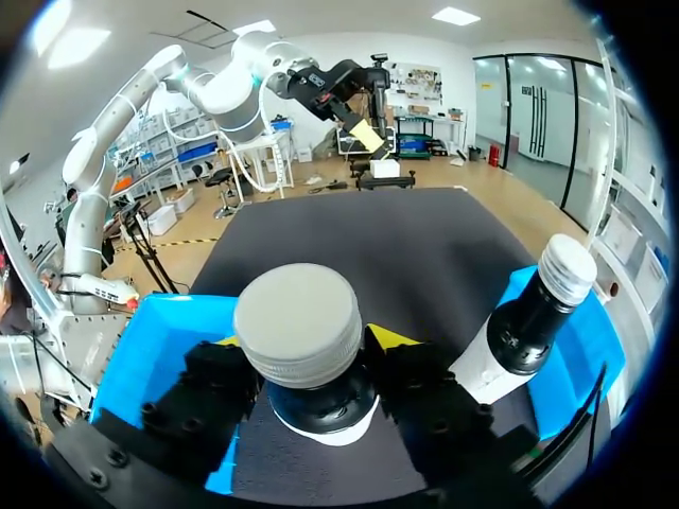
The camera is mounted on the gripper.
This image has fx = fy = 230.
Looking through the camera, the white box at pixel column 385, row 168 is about 2273 mm away.
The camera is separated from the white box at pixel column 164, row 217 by 2168 mm.
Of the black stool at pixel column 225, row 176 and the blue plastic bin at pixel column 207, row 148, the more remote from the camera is the blue plastic bin.
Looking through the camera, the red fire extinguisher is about 3047 mm away.
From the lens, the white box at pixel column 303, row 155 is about 3697 mm away.
